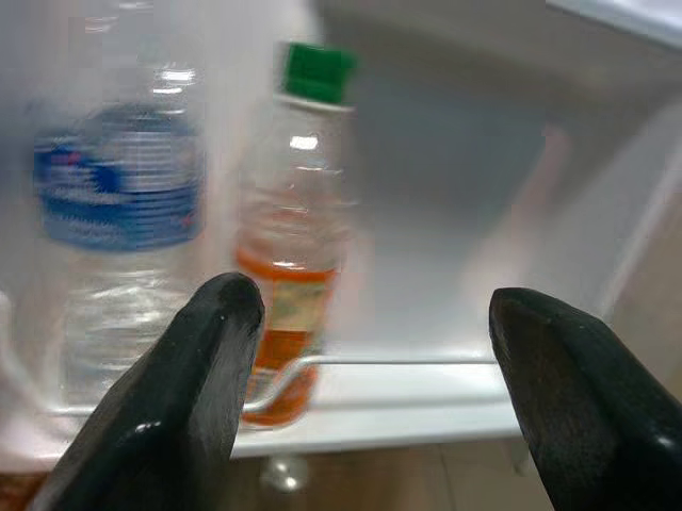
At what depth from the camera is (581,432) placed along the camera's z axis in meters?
0.065

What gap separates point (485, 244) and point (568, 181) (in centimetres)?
6.7

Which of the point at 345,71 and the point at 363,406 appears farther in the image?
the point at 363,406

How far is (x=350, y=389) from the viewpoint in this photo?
28.0cm

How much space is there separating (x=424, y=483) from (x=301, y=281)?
91.8 centimetres

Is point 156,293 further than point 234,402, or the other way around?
point 156,293

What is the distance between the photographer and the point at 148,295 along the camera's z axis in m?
0.189

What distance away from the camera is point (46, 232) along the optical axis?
166 millimetres

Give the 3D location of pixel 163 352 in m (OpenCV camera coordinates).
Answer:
(-0.028, 0.015, 0.067)

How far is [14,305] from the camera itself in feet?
0.593

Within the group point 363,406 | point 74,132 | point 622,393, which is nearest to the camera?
point 622,393

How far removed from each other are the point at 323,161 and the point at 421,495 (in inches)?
37.22

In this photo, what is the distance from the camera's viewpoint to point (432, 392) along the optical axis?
0.970 ft

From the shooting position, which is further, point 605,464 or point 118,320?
point 118,320

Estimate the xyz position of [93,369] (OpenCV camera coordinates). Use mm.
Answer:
(-117, 53, 200)

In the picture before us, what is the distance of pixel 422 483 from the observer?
3.136 ft

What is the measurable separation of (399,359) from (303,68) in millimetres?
213

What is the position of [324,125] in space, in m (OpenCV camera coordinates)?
(-0.009, -0.055, 0.185)

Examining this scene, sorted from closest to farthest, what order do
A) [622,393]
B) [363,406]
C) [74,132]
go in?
[622,393], [74,132], [363,406]

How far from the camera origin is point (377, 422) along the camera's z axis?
27.7 cm

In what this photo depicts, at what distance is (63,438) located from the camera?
0.206 meters

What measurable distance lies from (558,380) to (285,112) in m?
0.149

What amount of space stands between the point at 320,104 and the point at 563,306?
5.08 inches
